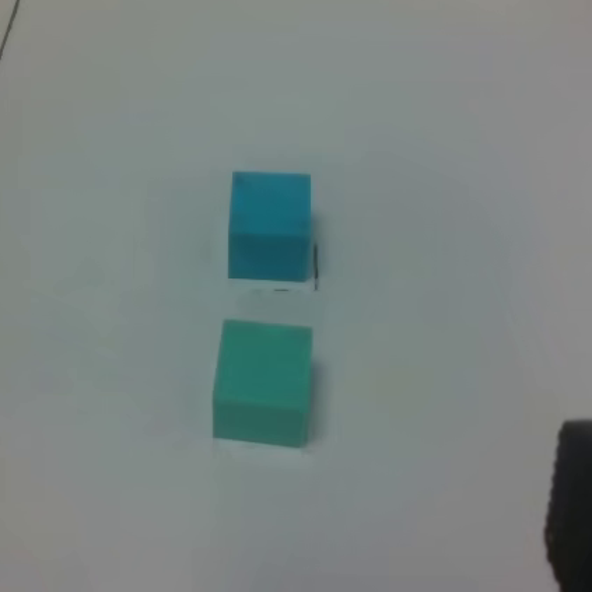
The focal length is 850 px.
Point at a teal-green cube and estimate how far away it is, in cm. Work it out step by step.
Pixel: (263, 368)
Endpoints: (258, 440), (269, 323)
Size in the image = sqrt((269 - 258)^2 + (440 - 323)^2) = 118 px
Actual size ≈ 5.2 cm
Distance = focal length * actual size / size in the image = 850 * 5.2 / 118 = 37.5 cm
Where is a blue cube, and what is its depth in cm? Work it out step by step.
Pixel: (270, 224)
Endpoints: (270, 174), (270, 279)
Size in the image = 279 - 174 = 105 px
Actual size ≈ 5.4 cm
Distance = focal length * actual size / size in the image = 850 * 5.4 / 105 = 43.7 cm
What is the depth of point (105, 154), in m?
0.498
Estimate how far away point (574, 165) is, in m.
0.491
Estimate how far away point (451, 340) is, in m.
0.419
